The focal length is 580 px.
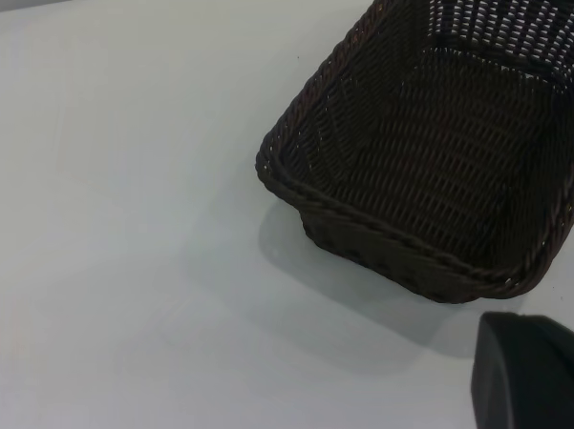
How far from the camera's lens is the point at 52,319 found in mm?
485

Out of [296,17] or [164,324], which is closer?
[164,324]

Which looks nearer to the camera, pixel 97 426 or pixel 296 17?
pixel 97 426

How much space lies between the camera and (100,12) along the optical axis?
0.695 meters

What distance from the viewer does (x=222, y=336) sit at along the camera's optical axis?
46.6 centimetres

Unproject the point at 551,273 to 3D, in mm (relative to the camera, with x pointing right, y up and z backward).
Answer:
(216, -48, -477)

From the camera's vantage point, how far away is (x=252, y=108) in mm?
597

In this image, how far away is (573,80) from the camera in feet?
1.809

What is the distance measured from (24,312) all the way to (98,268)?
0.221ft

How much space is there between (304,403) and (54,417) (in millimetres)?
186

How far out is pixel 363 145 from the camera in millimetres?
556

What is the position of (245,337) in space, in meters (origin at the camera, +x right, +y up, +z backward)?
(-0.033, -0.098, -0.464)

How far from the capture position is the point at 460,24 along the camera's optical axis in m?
0.588

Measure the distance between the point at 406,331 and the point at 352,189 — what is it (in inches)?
5.59

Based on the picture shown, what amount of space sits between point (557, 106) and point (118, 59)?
454mm

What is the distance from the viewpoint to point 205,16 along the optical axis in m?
0.679
